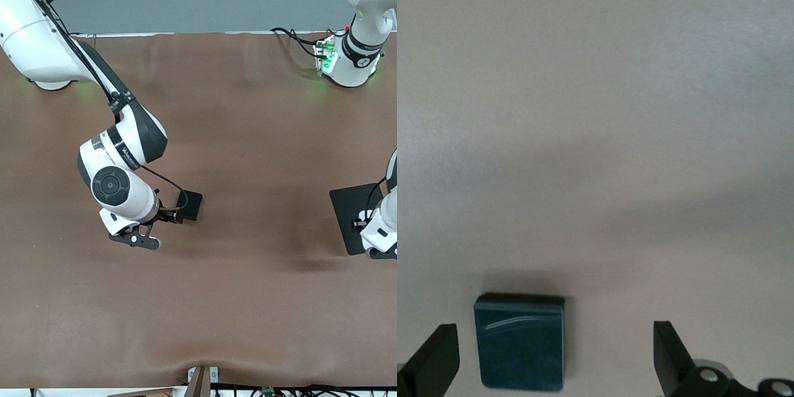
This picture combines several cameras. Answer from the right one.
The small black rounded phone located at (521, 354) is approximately 2.7 in in width.
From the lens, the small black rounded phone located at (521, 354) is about 10.4 in away.
